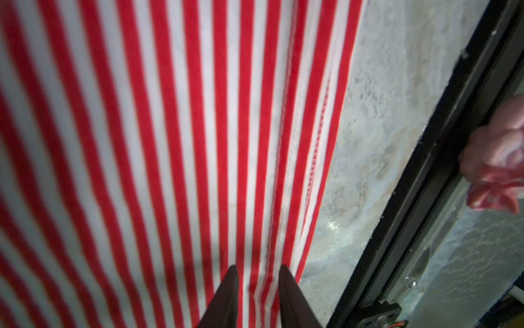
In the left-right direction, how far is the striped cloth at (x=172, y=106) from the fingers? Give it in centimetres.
3.2 to the left
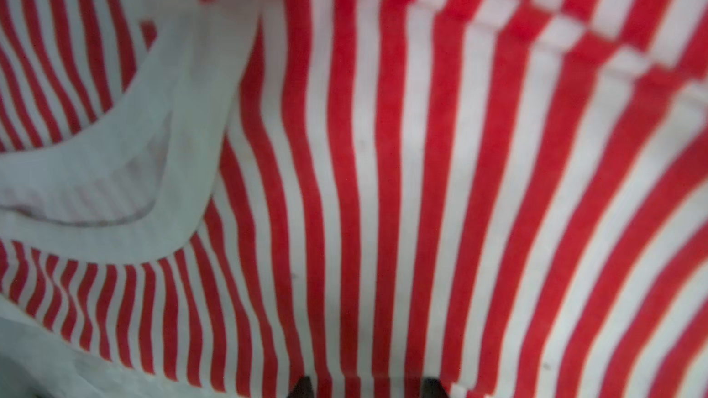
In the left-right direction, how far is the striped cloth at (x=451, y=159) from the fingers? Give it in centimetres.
2.1 to the right
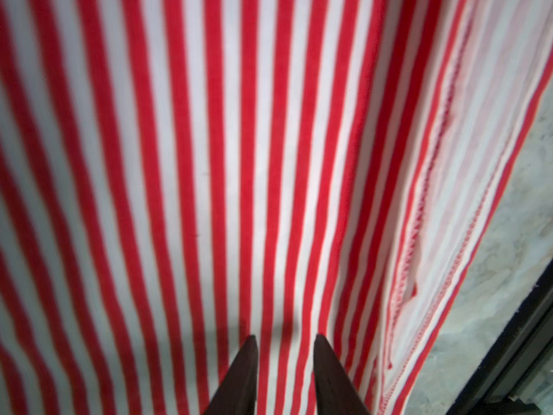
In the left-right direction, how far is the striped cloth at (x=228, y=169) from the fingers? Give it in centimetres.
1.8 to the left
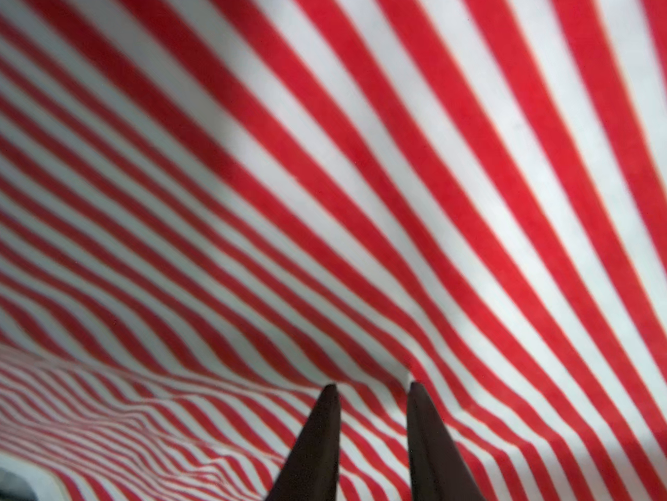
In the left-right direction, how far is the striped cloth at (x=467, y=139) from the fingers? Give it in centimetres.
1.7 to the right
